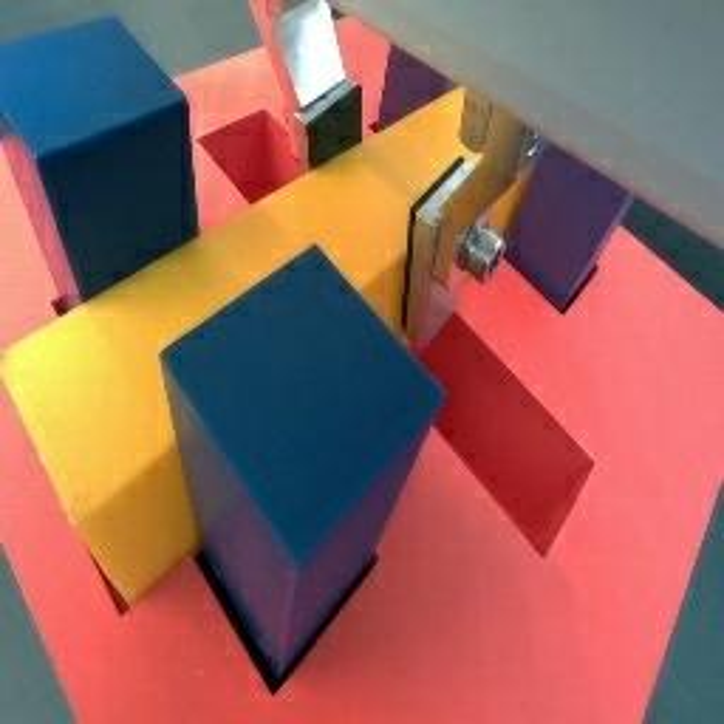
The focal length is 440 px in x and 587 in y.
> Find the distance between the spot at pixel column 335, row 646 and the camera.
About 10 centimetres
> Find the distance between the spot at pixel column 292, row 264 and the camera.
About 7 centimetres
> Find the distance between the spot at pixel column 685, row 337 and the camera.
About 17 centimetres
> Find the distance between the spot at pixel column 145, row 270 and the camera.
About 10 centimetres
